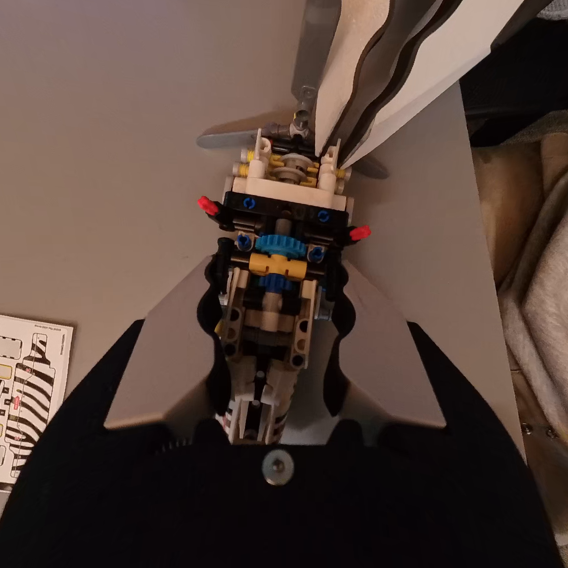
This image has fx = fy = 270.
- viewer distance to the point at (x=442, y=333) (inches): 7.0
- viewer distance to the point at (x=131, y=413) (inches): 2.5
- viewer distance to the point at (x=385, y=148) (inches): 6.9
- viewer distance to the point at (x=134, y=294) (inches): 6.6
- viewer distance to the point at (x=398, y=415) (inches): 2.5
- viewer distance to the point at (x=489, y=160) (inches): 11.2
